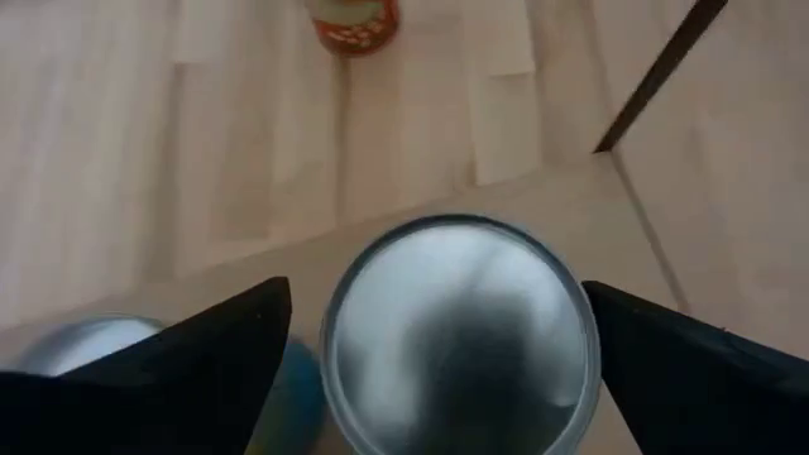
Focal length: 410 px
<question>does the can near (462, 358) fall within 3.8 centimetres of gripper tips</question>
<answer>yes</answer>
